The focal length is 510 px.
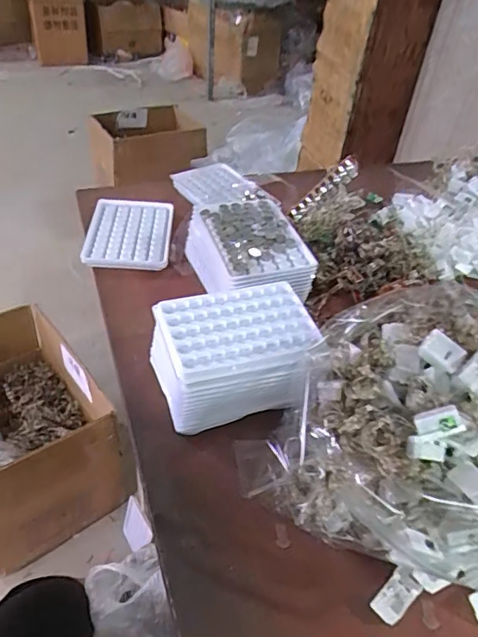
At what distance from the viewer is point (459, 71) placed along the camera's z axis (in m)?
1.156

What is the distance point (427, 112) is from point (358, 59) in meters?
0.220

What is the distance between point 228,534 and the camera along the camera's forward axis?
368mm

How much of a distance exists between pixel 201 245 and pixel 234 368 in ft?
0.626

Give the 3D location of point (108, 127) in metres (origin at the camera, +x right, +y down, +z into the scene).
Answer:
(-0.525, -0.768, 2.057)

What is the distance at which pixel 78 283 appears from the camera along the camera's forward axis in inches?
64.38

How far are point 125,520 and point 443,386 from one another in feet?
2.985

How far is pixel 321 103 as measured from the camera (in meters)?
1.520

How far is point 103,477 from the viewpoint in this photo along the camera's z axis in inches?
40.06

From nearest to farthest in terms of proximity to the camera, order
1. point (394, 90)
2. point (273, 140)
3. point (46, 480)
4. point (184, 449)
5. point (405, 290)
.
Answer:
point (184, 449) < point (405, 290) < point (46, 480) < point (394, 90) < point (273, 140)

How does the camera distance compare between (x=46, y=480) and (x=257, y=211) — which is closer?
(x=257, y=211)

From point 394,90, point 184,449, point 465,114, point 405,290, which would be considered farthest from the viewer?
point 394,90

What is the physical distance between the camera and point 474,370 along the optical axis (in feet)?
1.077

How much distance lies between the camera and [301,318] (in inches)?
17.32

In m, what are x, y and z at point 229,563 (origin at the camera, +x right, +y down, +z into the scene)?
(-0.007, 0.169, 0.355)

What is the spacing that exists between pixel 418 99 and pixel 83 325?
1.173 m

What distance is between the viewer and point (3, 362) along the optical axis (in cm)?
116.9

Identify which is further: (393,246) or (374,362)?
(393,246)

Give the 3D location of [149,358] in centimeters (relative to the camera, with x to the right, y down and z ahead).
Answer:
(-8.4, 3.8, 48.3)

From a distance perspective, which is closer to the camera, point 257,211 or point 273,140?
point 257,211

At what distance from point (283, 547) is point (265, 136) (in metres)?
1.666

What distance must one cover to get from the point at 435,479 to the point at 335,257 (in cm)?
30.9

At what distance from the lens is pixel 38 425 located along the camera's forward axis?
3.460 feet
